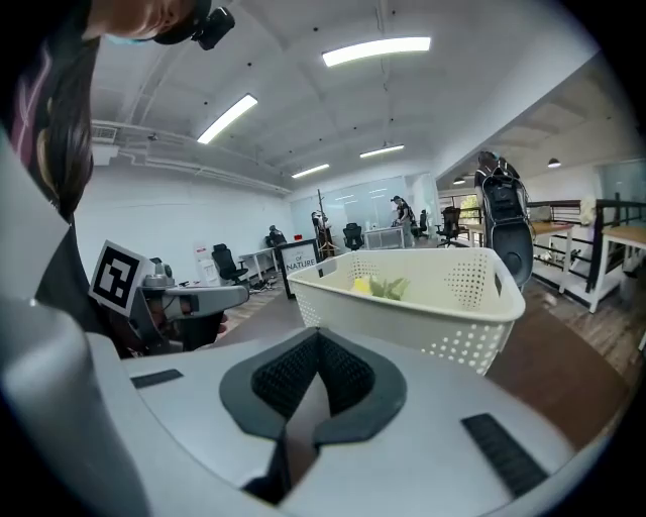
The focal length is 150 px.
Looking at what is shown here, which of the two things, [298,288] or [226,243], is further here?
[226,243]

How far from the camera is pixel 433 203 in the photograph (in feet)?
12.820

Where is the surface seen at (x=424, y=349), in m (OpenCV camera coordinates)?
(0.106, 0.097, 0.122)

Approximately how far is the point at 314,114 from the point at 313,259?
3965mm

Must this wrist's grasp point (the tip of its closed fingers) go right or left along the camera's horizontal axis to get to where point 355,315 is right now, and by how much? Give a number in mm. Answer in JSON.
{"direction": "right", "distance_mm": 53}

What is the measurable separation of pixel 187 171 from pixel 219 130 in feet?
4.577

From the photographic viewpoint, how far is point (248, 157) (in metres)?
3.305

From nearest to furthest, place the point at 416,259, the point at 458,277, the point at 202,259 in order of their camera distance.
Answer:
the point at 458,277 < the point at 416,259 < the point at 202,259

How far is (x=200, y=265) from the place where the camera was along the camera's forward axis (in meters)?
2.697

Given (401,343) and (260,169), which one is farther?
(260,169)

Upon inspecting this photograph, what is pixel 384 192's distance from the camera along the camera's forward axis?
176.31 inches

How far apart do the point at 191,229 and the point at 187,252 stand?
51.7 centimetres

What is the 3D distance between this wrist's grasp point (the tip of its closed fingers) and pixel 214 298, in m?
0.125

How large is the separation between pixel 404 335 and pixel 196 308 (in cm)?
22.7

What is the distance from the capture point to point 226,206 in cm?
356.1

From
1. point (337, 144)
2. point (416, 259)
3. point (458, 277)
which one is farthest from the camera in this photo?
point (337, 144)

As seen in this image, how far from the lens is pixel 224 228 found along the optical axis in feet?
11.368

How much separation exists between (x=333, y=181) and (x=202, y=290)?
562.8 centimetres

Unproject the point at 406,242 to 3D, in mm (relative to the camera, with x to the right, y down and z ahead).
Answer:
(2379, -330, 3868)

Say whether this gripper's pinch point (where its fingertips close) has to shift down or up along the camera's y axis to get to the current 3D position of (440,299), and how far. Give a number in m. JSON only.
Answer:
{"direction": "down", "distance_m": 0.051}

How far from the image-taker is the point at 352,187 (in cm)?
486.0

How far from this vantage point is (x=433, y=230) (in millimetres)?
4072

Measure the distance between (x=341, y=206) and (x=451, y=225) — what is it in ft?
11.062

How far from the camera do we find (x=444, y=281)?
0.281 m

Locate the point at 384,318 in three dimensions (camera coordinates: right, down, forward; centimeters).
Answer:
(7.0, 7.0, 15.3)

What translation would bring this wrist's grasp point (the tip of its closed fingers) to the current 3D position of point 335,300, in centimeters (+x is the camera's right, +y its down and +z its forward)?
(2.9, 1.2, 10.3)

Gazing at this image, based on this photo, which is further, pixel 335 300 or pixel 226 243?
pixel 226 243
